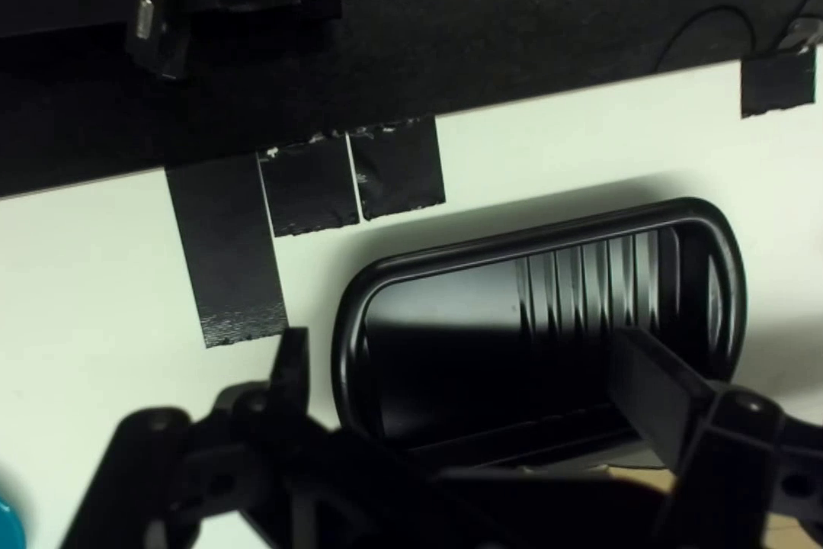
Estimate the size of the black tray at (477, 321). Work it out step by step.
Physical size ≈ 25.2 cm
Edges: (334, 388), (745, 305)
Size in pixels = √((745 - 334)² + (388 - 305)²) = 419 px
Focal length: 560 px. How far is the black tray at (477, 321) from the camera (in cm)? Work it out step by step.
Distance from the camera = focal length · physical size / size in pixels = 560 · 25.2 / 419 = 33.7 cm
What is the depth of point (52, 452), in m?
0.339
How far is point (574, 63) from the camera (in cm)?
106.7
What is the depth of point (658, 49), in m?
1.077
